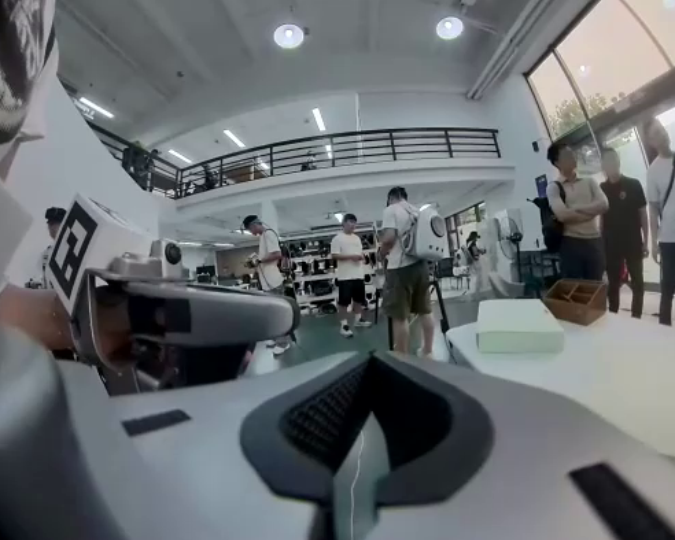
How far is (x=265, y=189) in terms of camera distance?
12.716 feet

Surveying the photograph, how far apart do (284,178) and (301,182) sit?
322 millimetres

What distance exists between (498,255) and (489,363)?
4.433m

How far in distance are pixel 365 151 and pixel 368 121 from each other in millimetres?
836

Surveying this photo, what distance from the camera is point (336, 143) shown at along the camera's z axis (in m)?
3.885

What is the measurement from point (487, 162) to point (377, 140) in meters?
2.398

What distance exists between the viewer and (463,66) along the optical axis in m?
3.013

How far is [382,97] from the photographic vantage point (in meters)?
3.778

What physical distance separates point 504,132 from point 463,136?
1010mm

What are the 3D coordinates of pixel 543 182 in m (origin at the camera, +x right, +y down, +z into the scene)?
(3.715, -1.521, 2.412)

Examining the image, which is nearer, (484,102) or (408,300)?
(408,300)

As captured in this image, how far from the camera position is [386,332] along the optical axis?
2715 millimetres

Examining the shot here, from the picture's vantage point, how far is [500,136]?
321.7cm

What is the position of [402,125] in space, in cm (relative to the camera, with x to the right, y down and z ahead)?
(135.4, -318.3, 372.1)

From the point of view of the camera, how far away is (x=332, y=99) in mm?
4115

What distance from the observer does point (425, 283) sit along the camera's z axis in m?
1.722

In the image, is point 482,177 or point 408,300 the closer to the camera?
point 408,300

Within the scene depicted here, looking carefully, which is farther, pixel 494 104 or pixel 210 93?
pixel 210 93

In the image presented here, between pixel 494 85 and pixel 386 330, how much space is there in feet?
19.218

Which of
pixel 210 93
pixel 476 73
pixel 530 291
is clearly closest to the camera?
pixel 530 291

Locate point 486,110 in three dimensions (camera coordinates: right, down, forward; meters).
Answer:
(3.540, -3.900, 3.330)

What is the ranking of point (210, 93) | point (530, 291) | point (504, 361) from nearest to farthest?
point (504, 361) → point (530, 291) → point (210, 93)

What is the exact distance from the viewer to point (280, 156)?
4.134m
